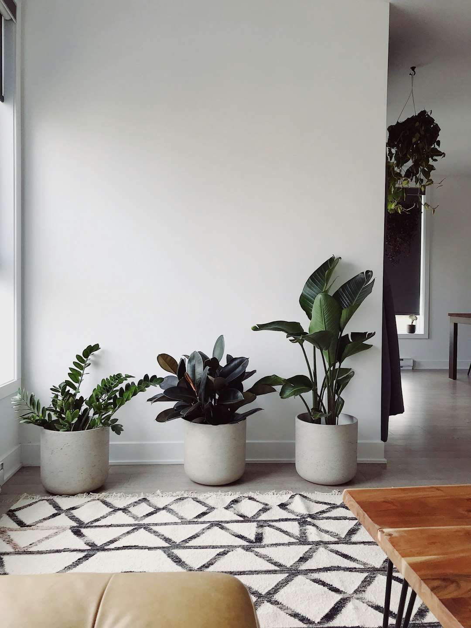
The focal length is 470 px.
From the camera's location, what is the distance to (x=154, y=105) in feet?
8.95

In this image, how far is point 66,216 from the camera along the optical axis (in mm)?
2721

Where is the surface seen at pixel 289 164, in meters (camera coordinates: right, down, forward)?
(0.32, -0.88, 2.77)

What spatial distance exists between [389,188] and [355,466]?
2.18 meters

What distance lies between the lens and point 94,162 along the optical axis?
8.91 ft

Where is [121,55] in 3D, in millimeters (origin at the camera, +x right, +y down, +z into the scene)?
(-660, -1493, 2707)

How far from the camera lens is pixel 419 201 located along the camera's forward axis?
6453 mm

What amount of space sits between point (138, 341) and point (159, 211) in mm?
770

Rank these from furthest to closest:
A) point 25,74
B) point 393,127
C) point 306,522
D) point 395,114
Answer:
point 395,114, point 393,127, point 25,74, point 306,522

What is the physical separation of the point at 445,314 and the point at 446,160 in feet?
7.00

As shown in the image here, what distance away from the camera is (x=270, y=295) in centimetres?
279

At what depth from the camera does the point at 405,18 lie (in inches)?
115

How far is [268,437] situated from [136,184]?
1692 mm

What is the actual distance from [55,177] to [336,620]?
254 cm

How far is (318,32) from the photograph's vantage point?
2.74m

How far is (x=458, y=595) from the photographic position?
80 cm

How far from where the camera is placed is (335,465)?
2.44m

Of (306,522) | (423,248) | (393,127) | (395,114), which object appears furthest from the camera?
(423,248)

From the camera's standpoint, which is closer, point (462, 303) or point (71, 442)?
point (71, 442)

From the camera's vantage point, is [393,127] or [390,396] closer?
[390,396]

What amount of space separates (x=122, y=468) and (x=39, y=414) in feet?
1.95

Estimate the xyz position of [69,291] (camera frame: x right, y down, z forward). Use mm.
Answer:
(-968, -134, 2736)

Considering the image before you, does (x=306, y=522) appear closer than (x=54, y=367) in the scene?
Yes
